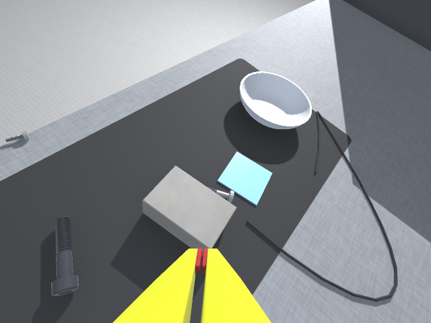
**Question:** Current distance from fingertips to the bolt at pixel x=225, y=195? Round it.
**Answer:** 13 cm in a straight line.

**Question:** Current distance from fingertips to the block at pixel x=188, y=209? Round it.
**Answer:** 8 cm in a straight line.

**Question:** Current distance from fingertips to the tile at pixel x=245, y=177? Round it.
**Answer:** 16 cm in a straight line.

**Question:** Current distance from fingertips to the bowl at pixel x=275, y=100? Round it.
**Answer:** 32 cm in a straight line.

